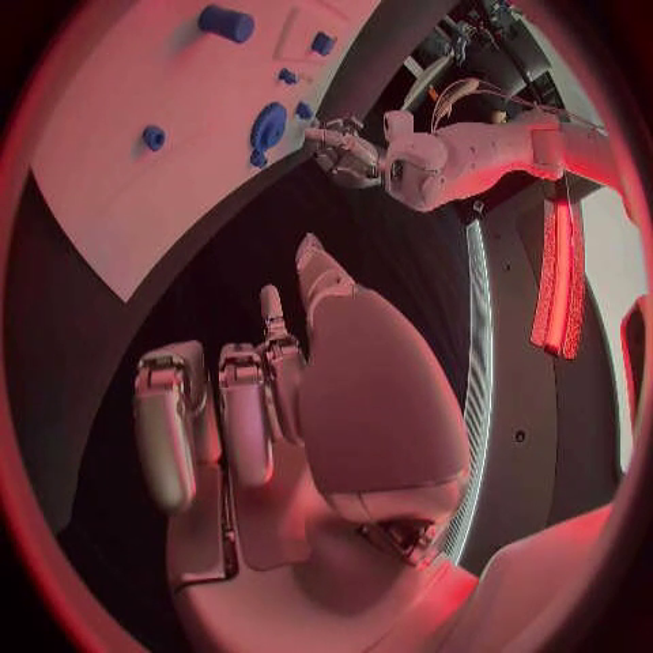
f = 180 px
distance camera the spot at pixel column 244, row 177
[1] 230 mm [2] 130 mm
[1] 230 mm
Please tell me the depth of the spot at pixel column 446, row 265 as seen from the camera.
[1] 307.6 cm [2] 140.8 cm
[2] 140.8 cm
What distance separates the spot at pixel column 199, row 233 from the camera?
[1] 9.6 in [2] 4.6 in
[1] 9.6 in
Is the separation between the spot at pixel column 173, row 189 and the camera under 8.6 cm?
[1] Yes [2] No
[2] No
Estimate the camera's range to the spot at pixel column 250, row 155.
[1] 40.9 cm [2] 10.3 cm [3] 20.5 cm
[3] 20.5 cm
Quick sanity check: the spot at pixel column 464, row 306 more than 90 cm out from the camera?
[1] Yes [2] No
[1] Yes
